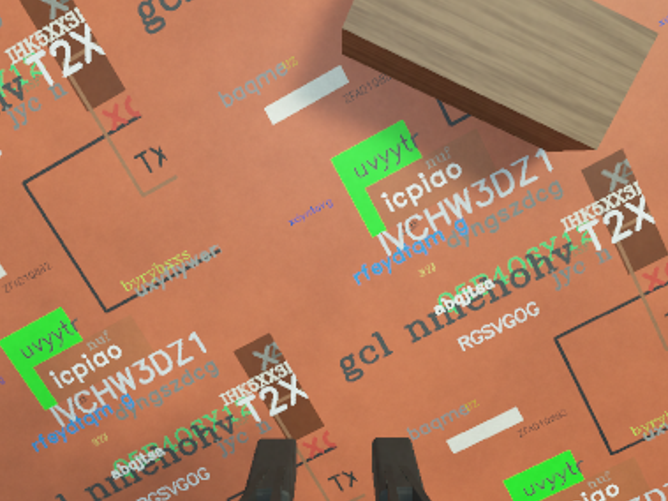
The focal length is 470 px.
Tell me the distance from the camera to the block at pixel 492,36. [cm]
Answer: 14.4 cm
From the viewpoint of this shot, is point 552,129 under 10 cm away?
Answer: No
From the camera's point of view, is point 32,48 or point 177,440 farther away?
Answer: Point 177,440
how far away is point 111,270 from the camera in this shot
[cm]
Answer: 19.9 cm
Find the distance between point 161,205 and the camera. [cm]
Answer: 19.3 cm
How distant is point 32,48 from the block at pixel 492,36? [cm]
Answer: 17.3 cm
Along the viewing direction, how far away is point 503,378? [cm]
Answer: 20.5 cm
Estimate, in the real 3D scene, the distance from point 111,270 to point 161,205. [cm]
Answer: 3.6 cm
